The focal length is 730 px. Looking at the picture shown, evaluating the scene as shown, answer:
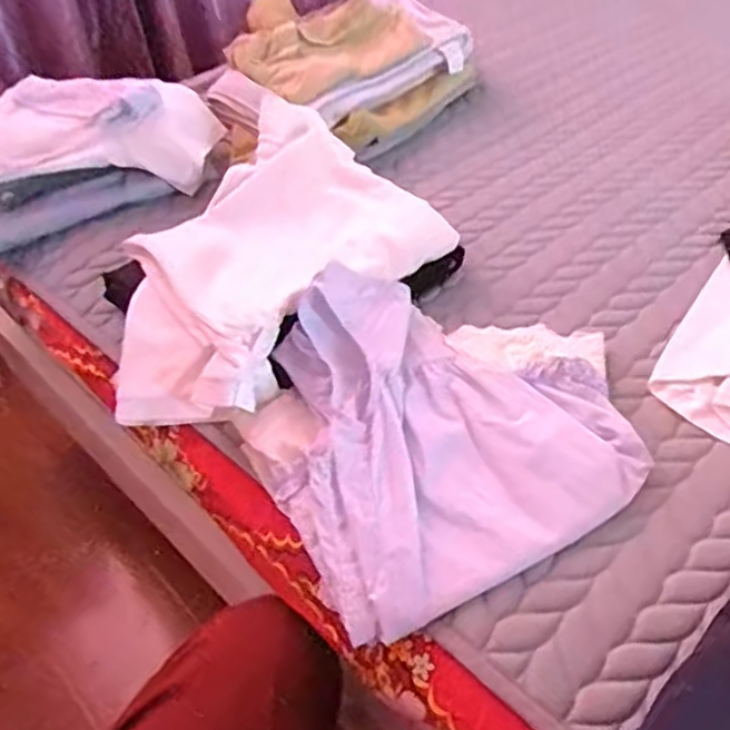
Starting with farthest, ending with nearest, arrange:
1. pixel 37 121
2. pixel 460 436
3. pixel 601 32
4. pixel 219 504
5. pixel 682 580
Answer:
1. pixel 601 32
2. pixel 37 121
3. pixel 219 504
4. pixel 460 436
5. pixel 682 580

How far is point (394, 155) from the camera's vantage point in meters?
0.89

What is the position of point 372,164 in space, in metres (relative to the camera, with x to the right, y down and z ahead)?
(0.009, -0.239, 0.879)

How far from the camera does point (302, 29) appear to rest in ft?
3.15

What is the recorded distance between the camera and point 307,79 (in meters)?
0.92

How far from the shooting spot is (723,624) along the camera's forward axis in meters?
0.41

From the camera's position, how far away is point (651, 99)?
1.01m

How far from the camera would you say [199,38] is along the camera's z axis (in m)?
1.77

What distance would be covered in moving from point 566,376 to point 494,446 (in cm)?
9.0

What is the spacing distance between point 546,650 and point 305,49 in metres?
0.78

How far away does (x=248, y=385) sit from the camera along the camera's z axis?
23.24 inches

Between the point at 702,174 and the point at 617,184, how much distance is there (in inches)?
4.11

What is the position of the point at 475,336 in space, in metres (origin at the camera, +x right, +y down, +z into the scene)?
(0.096, -0.024, 0.631)

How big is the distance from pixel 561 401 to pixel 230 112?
2.029ft

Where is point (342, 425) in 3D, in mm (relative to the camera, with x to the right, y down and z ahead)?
(-17, 46, 551)

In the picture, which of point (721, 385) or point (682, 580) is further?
point (721, 385)

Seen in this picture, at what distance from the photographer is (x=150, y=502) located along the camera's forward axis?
4.774 feet

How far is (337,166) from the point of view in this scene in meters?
0.80

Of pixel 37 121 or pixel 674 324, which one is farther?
pixel 37 121

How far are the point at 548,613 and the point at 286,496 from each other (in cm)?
20.4

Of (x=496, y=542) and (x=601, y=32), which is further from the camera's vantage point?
(x=601, y=32)

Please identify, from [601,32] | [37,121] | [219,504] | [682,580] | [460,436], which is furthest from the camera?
[601,32]

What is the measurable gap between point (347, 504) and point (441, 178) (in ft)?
1.59
